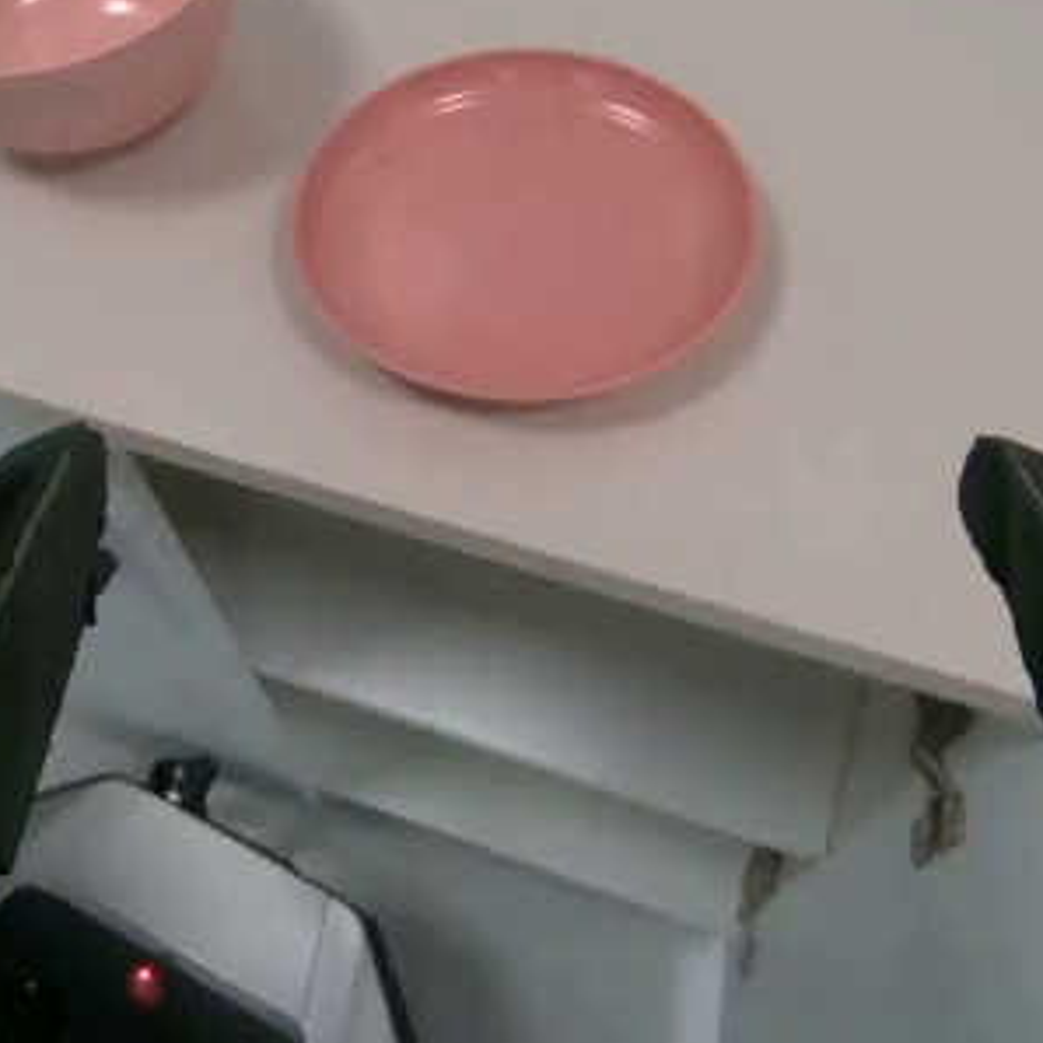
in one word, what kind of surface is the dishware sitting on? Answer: countertop
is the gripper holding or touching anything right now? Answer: no, the gripper is open and isn't holding anything.
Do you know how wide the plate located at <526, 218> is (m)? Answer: ~0.173 meters
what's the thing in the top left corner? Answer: a pink bowl
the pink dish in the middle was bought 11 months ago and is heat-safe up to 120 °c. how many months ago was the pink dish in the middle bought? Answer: it was bought 11 months ago.
